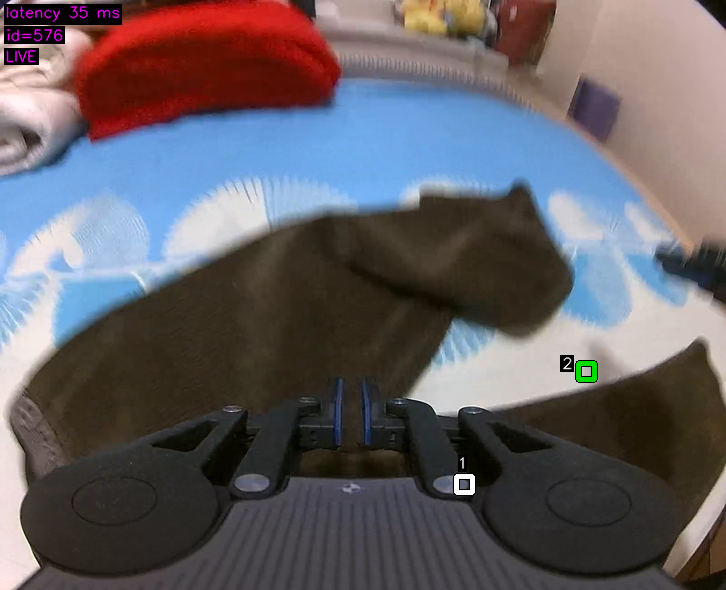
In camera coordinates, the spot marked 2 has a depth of 0.400m.
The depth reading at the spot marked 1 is 0.061m.
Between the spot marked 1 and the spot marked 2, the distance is 0.462m.
